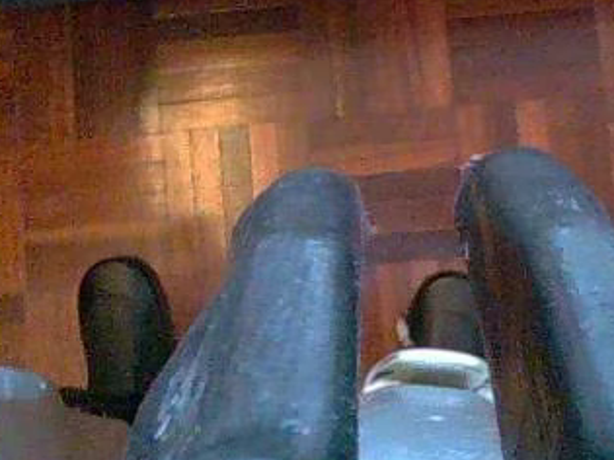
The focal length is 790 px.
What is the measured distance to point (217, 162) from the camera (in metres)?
0.715

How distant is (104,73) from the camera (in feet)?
2.375

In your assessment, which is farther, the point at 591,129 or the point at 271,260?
the point at 591,129

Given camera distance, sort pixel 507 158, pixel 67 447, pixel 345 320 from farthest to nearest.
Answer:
1. pixel 67 447
2. pixel 507 158
3. pixel 345 320

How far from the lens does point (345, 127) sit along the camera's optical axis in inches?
27.34

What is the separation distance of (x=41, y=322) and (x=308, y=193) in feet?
2.353

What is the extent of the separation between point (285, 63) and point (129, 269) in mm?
222

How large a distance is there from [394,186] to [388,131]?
1.92 inches

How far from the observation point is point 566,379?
6.0 cm

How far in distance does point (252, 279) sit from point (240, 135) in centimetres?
64.7

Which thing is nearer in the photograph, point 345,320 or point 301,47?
point 345,320

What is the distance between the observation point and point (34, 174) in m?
0.744

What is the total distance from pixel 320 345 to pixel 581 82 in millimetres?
657

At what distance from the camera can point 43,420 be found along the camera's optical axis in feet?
1.539

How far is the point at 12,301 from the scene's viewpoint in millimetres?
758

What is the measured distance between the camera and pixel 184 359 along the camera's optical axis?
0.067 metres

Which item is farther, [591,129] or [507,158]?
[591,129]

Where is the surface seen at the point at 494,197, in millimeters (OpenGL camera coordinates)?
(21, 3, -85)

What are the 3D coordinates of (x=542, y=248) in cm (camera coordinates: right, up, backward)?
(2.2, -0.2, -7.0)

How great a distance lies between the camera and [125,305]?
681 mm

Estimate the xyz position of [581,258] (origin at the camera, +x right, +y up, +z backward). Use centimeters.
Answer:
(2.4, -0.3, -6.7)

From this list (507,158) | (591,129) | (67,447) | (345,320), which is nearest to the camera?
(345,320)

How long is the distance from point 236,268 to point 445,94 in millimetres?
630
